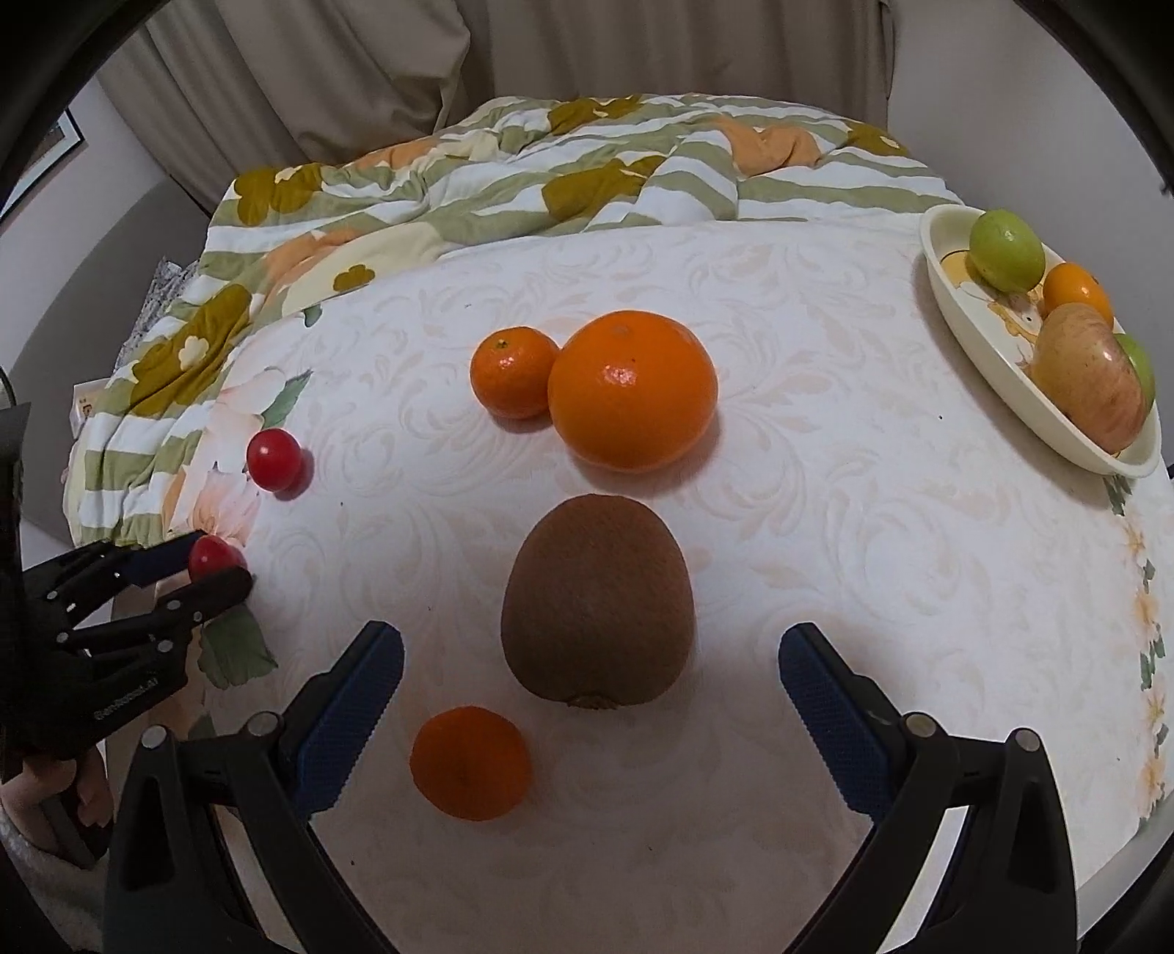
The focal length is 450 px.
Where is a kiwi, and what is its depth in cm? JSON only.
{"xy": [596, 610], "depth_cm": 10.7}
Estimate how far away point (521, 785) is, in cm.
10.8
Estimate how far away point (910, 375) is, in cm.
16.0
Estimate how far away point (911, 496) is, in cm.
13.9
